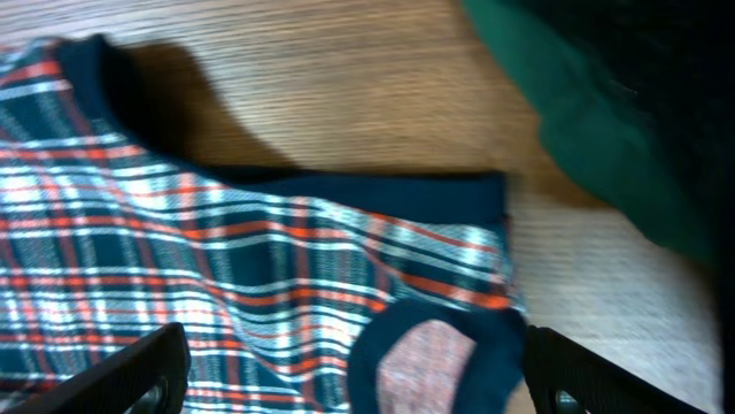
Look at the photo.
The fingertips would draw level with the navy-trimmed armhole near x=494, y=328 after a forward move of 6.1cm.
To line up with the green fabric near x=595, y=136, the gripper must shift right.
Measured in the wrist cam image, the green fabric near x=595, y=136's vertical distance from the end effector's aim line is 3.7cm up.
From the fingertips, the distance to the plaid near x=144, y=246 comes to 14.6cm.
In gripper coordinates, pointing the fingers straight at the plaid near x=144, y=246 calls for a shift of 11.2cm left and 2.6cm down.
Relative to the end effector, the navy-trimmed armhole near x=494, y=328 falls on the right.
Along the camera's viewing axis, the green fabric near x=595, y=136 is 14.0cm out.
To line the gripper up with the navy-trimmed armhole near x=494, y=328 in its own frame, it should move 6.0cm right and 5.1cm down.
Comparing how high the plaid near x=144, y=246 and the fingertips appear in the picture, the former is higher.
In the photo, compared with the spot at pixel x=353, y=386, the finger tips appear higher.
